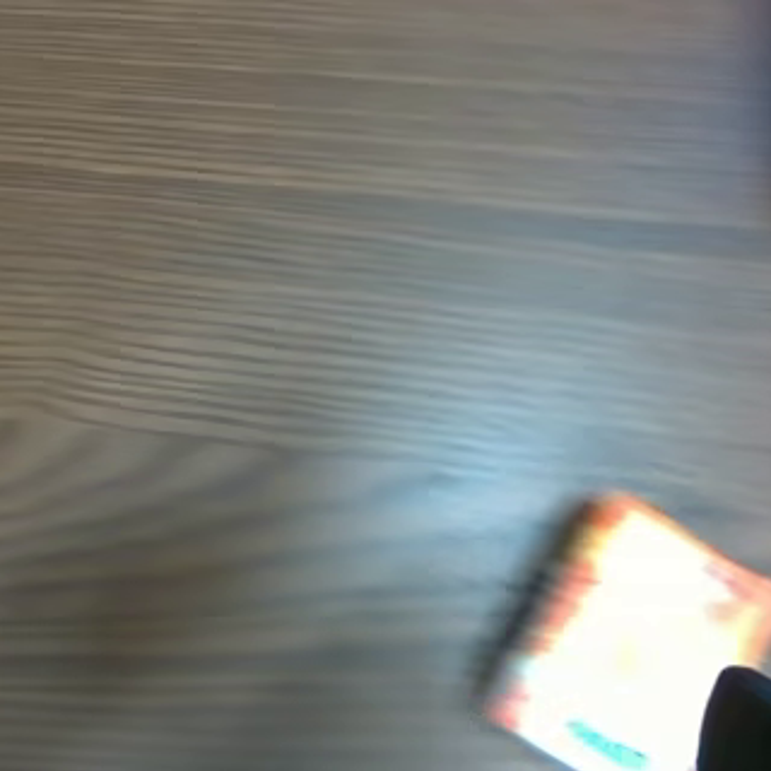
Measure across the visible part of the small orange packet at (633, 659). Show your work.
True span ≈ 7.0 cm
Edge pixels: (571, 764), (702, 544)
Span in pixels = √((702 − 571)² + (764 − 544)²) = 256 px
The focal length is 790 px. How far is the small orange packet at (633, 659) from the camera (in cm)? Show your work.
Depth = focal length × true span / span in pixels = 790 × 7.0 / 256 = 21.6 cm
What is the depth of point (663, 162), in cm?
26.3
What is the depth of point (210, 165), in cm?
27.4
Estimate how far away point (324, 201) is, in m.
0.269
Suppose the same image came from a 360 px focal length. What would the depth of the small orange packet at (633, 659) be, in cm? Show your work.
Depth = focal length × true span / span in pixels = 360 × 7.0 / 256 = 9.8 cm
